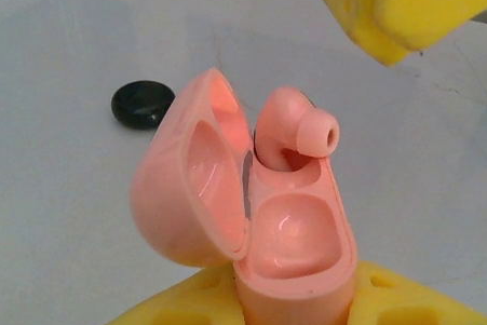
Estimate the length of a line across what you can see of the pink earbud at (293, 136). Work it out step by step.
Actual size ≈ 1.9 cm
Opposite edges: (261, 112), (320, 157)
Size in pixels = sqrt((320 - 261)^2 + (157 - 112)^2) = 74 px
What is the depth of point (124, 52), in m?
0.410
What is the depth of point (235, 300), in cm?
7.2
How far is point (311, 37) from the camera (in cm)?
47.6
